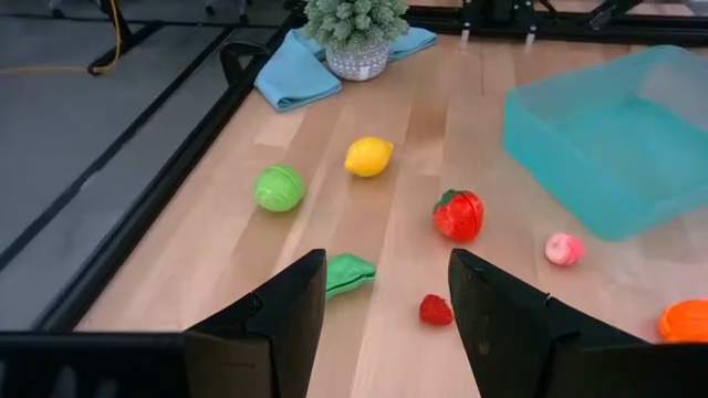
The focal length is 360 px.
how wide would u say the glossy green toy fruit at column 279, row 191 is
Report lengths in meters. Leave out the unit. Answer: 0.050
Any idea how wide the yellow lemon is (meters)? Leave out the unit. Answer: 0.044
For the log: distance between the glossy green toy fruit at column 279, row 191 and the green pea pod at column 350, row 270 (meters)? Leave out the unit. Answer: 0.112
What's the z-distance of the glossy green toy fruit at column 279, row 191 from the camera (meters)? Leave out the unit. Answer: 0.354
